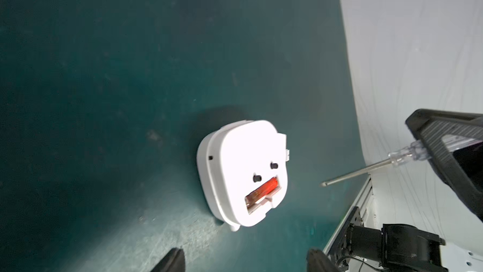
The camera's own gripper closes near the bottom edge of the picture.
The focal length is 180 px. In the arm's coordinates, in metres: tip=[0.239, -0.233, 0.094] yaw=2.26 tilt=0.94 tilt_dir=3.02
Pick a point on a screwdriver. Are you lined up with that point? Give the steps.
Screwdriver: pixel (414, 152)
Spot straight below the gripper: (177, 230)
Error right in the image ≈ 0.140 m
Error up in the image ≈ 0.061 m
Image right, in the arm's axes = (cos(yaw), sin(yaw)) = (cos(2.26), sin(2.26)) = (-0.636, 0.772)
Image up, in the arm's axes = (-sin(yaw), cos(yaw)) = (-0.772, -0.636)
Move = error right * image right + error up * image up = 0.140 * (-0.636, 0.772) + 0.061 * (-0.772, -0.636) = (-0.136, 0.069) m
Goal = tip + move = (0.239, -0.233) + (-0.136, 0.069) = (0.103, -0.164) m
Distance to move = sqrt((-0.136)^2 + 0.069^2) = 0.153 m
Lined up (within 0.02 m)? 0.153 >= 0.02, so no
